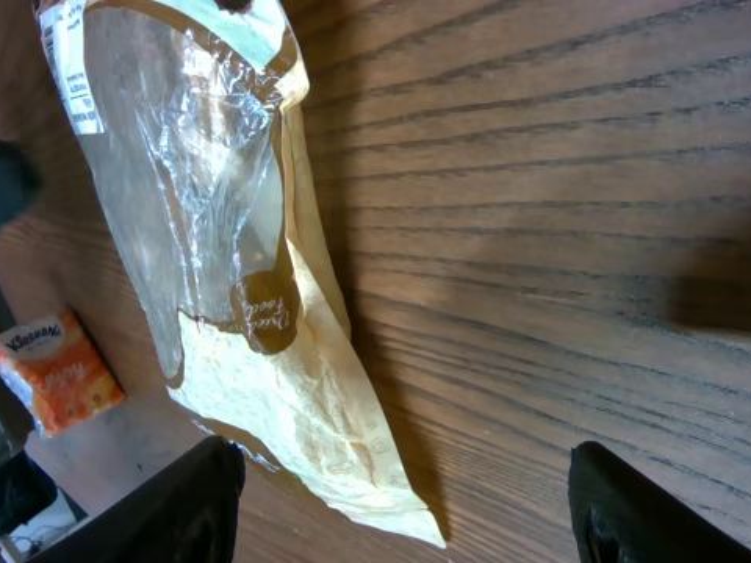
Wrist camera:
The fingertips will meet the bag at (179, 71) after a gripper-frame move of 6.2 cm left, 6.6 cm up and 6.9 cm forward.
In the gripper's forward direction, the gap from the tips to the orange packet measures 19.9 cm.
To be in line with the orange packet, the fingertips should slide 23.8 cm left.
